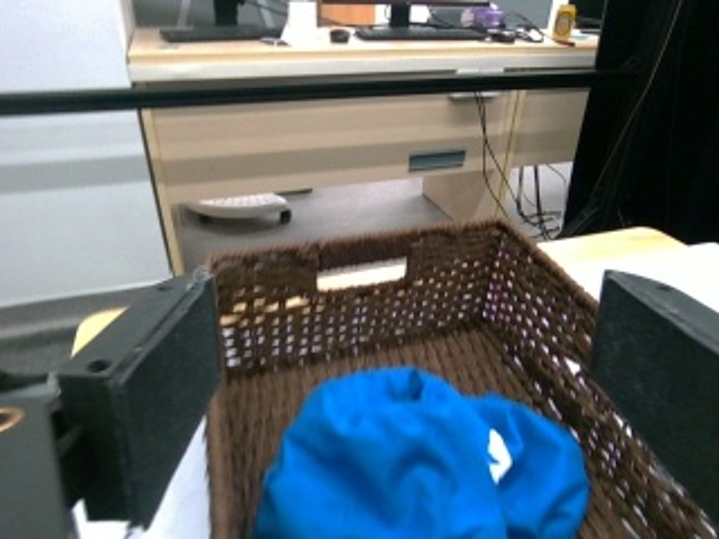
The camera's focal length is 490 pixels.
Could you check if the point at (520, 270) is closer to the camera than 0.2 meters? Reply YES or NO.
Answer:
NO
Who is nearer to the camera, the point at (531, 93) or the point at (194, 135)? Use a full sentence.
Answer:
Comparing the point at (531, 93) and the point at (194, 135), the smaller distance from the camera belongs to the point at (194, 135).
Who's closer to the camera, the point at (553, 196) or the point at (607, 463)? Use a full sentence.
Answer:
Of the point at (553, 196) and the point at (607, 463), the camera is closer to the point at (607, 463).
Depth to the point at (342, 153), please. Use a full sentence.
Answer:
The range from the camera to the point at (342, 153) is 1.55 meters.
Now find how far the point at (133, 178) is from the point at (342, 153). Use a full sentence.
Answer:
Going straight from the point at (342, 153) to the point at (133, 178) covers 0.62 meters.
How far from the camera would you say the point at (133, 178) is? Use a full sentence.
Answer:
The image puts the point at (133, 178) at a depth of 1.33 meters.
Tell me the distance between the point at (520, 270) and the point at (607, 463). Use a full sentence.
Answer:
The point at (607, 463) lies at a distance from the point at (520, 270) of about 0.16 meters.
